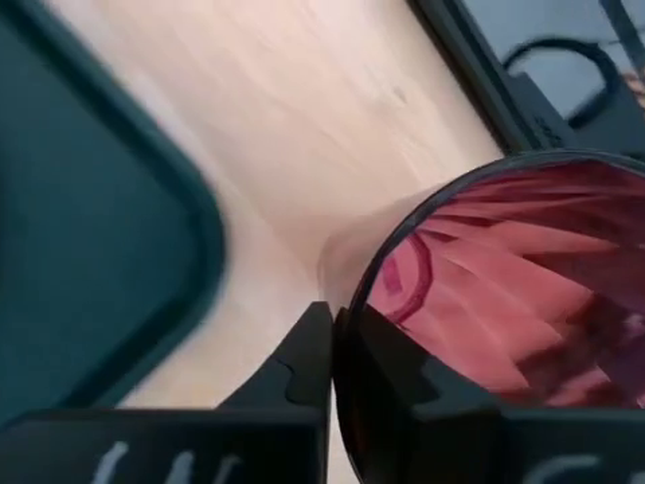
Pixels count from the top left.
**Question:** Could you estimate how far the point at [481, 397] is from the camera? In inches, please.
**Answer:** 2.5 inches

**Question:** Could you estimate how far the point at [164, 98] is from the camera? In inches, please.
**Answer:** 9.0 inches

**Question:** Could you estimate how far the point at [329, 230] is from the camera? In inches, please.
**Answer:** 10.2 inches

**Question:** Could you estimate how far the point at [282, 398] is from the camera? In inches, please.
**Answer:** 2.4 inches

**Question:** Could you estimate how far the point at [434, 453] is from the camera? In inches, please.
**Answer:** 2.0 inches

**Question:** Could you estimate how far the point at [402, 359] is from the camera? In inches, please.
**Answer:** 2.9 inches

